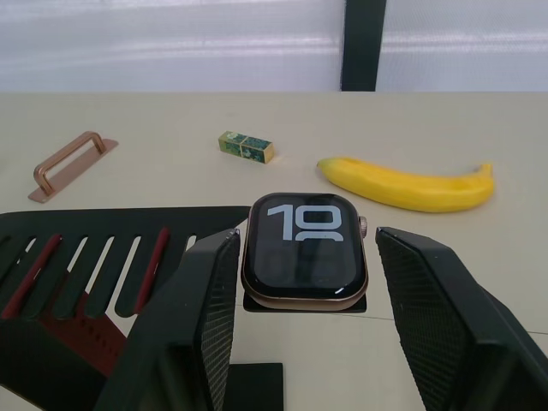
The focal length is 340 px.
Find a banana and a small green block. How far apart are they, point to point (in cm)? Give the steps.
Banana: at (403, 186), depth ≈ 33.6 cm
Small green block: at (246, 145), depth ≈ 42.3 cm
Offset in the image plane ≈ 17.3 cm
Depth offset = 42.3 - 33.6 = 8.7 cm
Total distance = √(offset in the image plane² + depth offset²) = √(17.3² + 8.7²) = 19.4 cm
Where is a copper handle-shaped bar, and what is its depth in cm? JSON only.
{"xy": [68, 163], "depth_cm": 44.4}
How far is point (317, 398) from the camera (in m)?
0.229
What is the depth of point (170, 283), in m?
0.069
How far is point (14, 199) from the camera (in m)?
0.403
